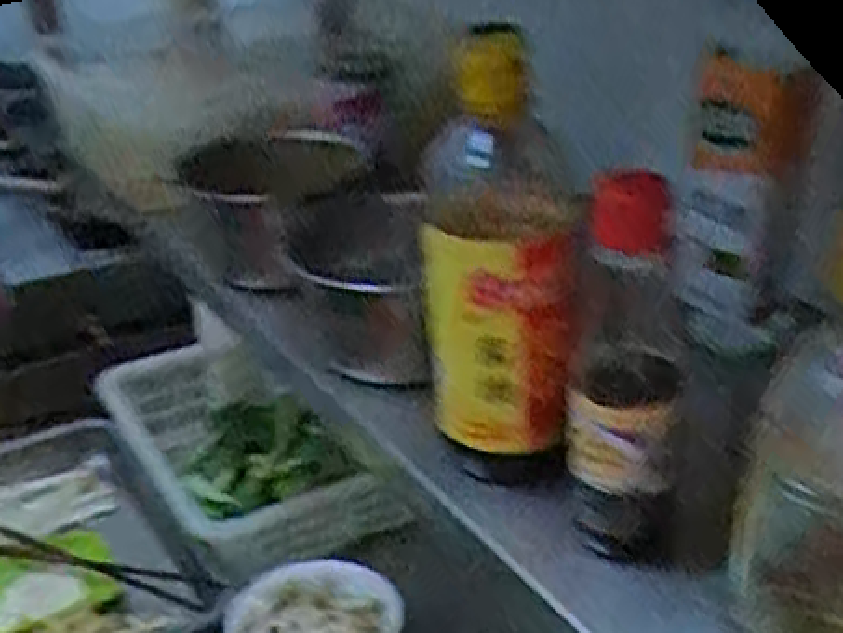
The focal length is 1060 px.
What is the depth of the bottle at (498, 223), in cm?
48.2
